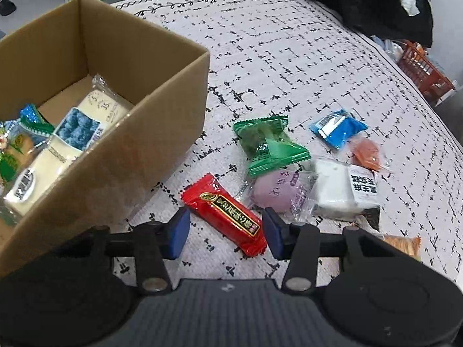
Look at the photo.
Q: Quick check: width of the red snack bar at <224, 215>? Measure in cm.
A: 2.5 centimeters
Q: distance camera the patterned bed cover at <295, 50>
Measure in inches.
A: 13.1 inches
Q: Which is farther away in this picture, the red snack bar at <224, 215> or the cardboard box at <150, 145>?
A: the red snack bar
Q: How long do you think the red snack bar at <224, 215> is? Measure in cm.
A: 7.0 centimeters
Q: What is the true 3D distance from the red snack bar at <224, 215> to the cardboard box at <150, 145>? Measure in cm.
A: 7.1 centimeters
